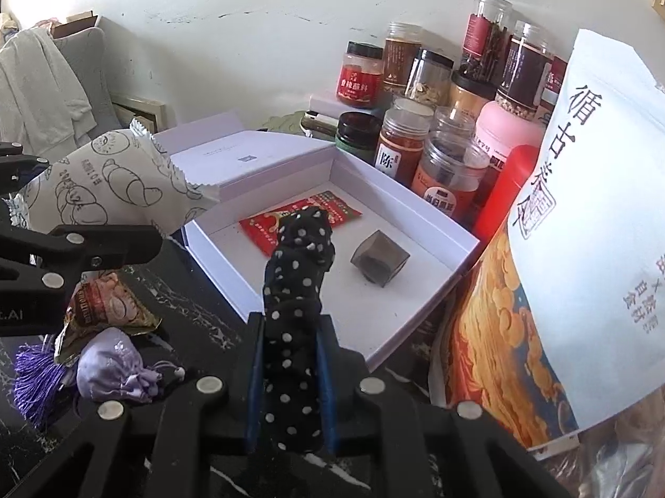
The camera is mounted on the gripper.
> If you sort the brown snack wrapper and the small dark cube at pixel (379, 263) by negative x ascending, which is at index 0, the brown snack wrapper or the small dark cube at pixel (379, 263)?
the small dark cube
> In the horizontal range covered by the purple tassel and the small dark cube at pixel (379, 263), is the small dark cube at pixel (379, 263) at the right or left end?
right
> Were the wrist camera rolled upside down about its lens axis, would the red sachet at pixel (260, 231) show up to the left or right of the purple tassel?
left
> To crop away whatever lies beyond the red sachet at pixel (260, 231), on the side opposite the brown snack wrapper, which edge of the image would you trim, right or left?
right
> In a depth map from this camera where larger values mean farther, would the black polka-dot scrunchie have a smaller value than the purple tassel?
yes
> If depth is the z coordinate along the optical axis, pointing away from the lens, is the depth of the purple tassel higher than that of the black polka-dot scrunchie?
yes
